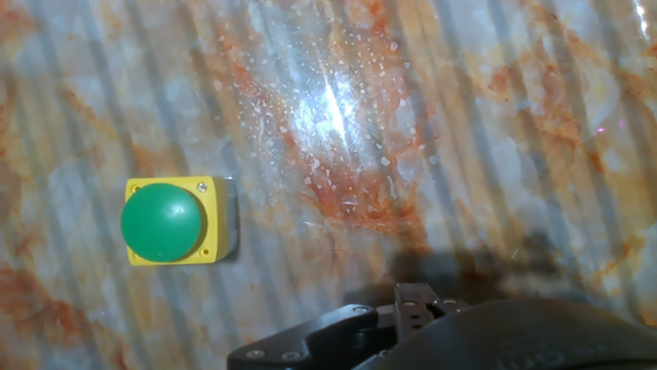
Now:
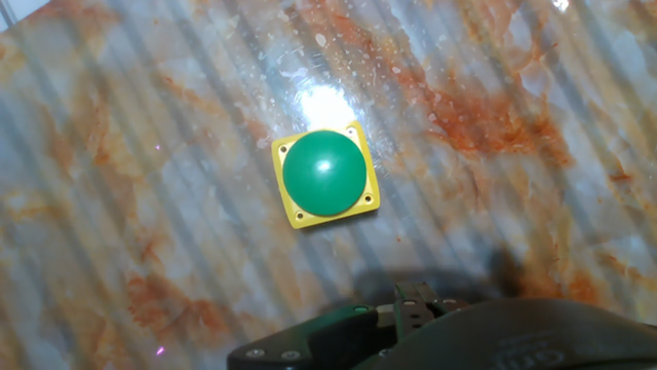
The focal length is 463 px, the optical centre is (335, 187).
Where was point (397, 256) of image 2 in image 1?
[248, 302]
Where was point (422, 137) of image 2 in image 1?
[294, 197]
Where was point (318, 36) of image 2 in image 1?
[216, 82]
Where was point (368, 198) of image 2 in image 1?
[205, 252]
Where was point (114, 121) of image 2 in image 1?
[16, 121]
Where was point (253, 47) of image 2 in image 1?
[153, 79]
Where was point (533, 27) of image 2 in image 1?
[419, 116]
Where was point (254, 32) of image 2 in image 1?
[157, 65]
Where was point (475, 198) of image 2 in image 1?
[332, 265]
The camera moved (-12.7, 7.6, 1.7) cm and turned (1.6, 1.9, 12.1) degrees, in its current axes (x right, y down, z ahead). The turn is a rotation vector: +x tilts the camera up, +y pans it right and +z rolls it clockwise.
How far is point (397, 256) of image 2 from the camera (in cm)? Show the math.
Match in image 1: (248, 302)
Lens distortion: small
Corrected for the turn = (248, 302) rotated by (-1.6, -1.9, -12.1) degrees = (259, 334)
Shift in x = 259 - 397 = -138 px
Pixels from centre = 259 - 335 = -76 px
Depth = (focal length × move right - pixels from centre × move ahead) / shift = (463 × (-12.7) - (-76) × 1.7) / (-138) = (-5880.1 - (-129.2)) / (-138) = -5750.9 / (-138) = 41.7 cm
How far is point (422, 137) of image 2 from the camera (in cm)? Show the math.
Match in image 1: (294, 197)
Lens distortion: small
Corrected for the turn = (294, 197) rotated by (-1.6, -1.9, -12.1) degrees = (283, 220)
Shift in x = 283 - 422 = -139 px
Pixels from centre = 283 - 335 = -52 px
Depth = (focal length × move right - pixels from centre × move ahead) / shift = (463 × (-12.7) - (-52) × 1.7) / (-139) = (-5880.1 - (-88.4)) / (-139) = -5791.7 / (-139) = 41.7 cm
